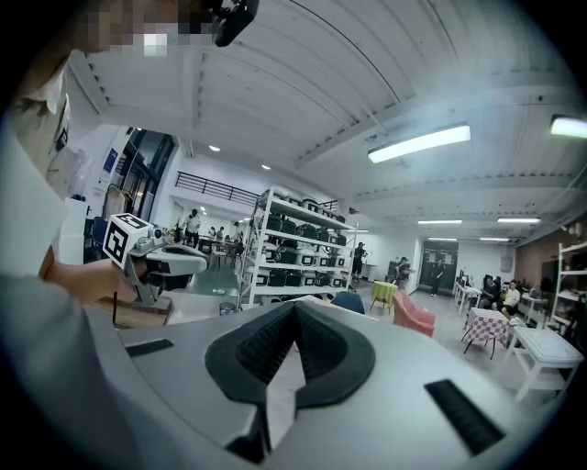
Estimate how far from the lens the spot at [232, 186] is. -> Approximately 695.7 centimeters.
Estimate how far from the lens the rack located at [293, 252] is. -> Approximately 204.2 centimeters.
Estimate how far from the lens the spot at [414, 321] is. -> Approximately 124.3 centimeters.
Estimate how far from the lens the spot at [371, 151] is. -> Approximately 141.6 centimeters.
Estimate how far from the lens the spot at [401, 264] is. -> Approximately 424.4 centimeters.
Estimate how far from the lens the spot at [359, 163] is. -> Approximately 220.2 centimeters.
